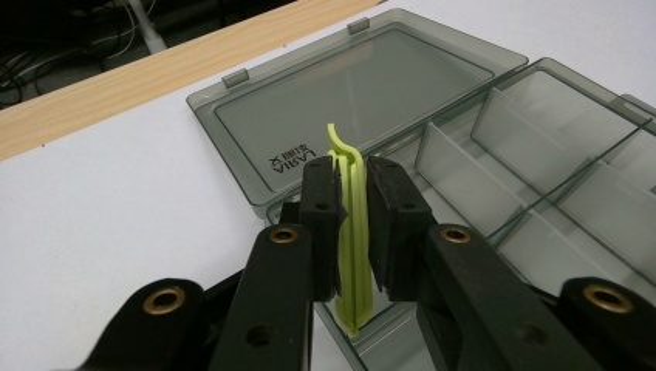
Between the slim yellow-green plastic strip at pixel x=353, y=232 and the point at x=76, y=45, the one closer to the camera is the slim yellow-green plastic strip at pixel x=353, y=232.
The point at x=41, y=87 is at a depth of 129.1 centimetres.
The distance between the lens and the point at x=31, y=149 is 23.6 centimetres.
